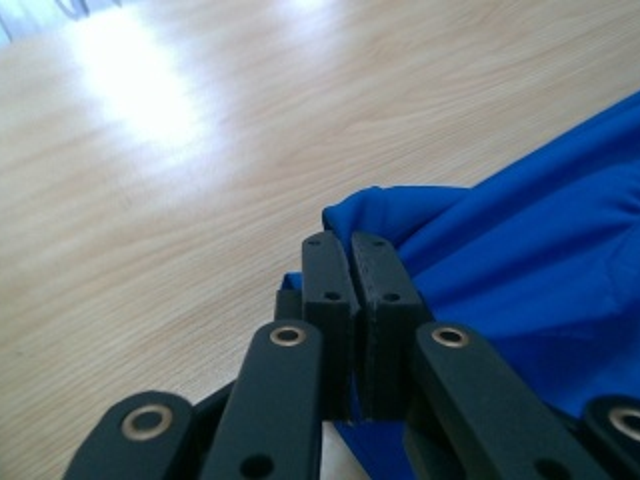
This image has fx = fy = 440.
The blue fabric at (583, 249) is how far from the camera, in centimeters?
19.0
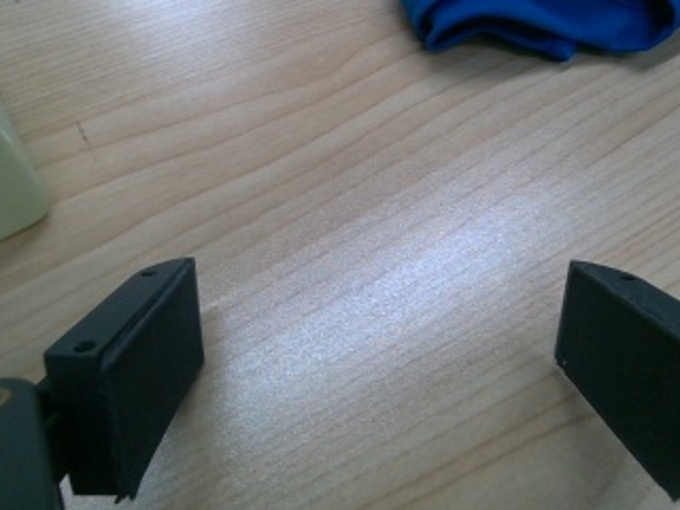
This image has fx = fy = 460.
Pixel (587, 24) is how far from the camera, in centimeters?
14.6
